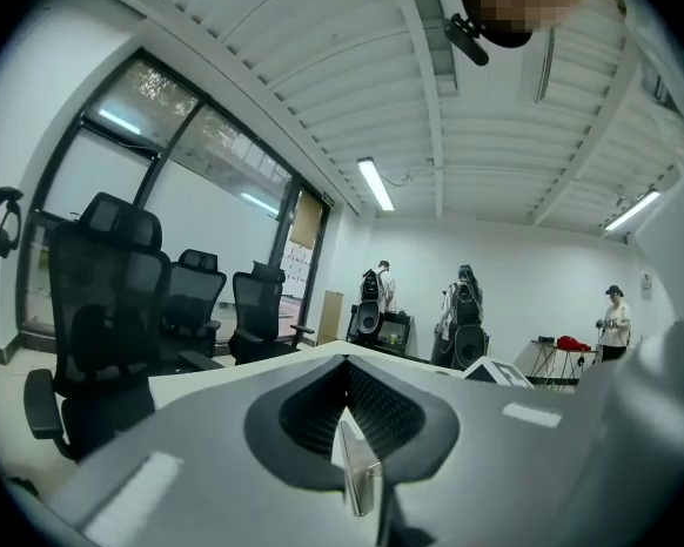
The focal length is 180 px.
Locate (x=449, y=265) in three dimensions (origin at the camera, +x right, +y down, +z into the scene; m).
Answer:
(1.840, -0.123, 2.757)

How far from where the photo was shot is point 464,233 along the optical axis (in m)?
2.704

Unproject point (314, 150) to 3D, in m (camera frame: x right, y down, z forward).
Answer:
(-0.379, -1.669, 2.096)

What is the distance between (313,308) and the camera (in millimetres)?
2972

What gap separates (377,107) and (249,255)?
2.176 m

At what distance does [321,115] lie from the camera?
161.1 centimetres

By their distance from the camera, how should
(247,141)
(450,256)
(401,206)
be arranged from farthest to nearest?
(401,206) > (450,256) > (247,141)

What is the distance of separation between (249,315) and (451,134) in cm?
265.3

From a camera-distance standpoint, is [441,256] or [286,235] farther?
[441,256]

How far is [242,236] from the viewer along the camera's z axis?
1869mm

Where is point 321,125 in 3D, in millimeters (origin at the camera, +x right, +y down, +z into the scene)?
(-253, -1797, 1748)

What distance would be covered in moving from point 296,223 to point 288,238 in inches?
11.15

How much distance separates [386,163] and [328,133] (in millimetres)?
897

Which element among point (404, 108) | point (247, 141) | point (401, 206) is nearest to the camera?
point (404, 108)

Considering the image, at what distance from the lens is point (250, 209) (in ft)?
6.264

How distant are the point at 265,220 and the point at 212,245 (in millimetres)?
753

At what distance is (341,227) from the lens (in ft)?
10.141

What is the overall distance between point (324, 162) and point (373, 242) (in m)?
1.766

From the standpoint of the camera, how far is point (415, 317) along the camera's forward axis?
288.5 cm

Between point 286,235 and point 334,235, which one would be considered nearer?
point 286,235

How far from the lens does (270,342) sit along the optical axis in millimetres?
1374

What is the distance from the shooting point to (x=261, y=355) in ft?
3.702

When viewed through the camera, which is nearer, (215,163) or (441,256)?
(215,163)
